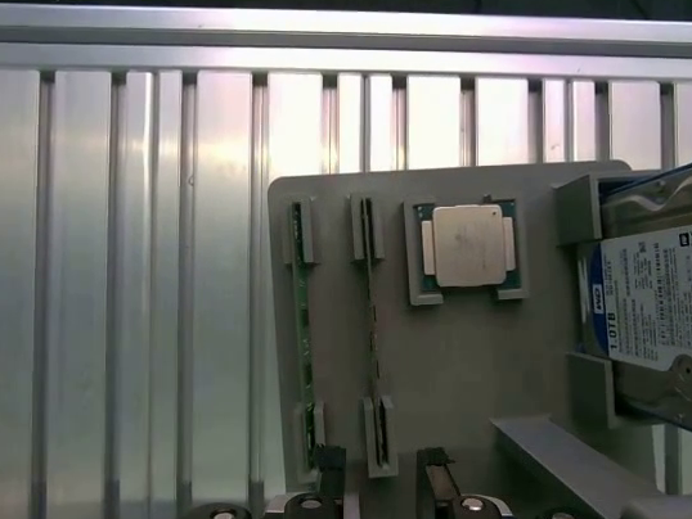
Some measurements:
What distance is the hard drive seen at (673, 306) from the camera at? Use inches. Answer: Roughly 7.8 inches.
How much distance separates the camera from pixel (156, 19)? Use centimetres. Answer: Depth: 28.9 centimetres.
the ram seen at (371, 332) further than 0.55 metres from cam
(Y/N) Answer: N.
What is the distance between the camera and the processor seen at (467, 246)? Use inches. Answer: About 10.5 inches from the camera.
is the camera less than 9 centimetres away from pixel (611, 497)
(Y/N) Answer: N.
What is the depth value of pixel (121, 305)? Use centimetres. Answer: I'd estimate 28.0 centimetres.
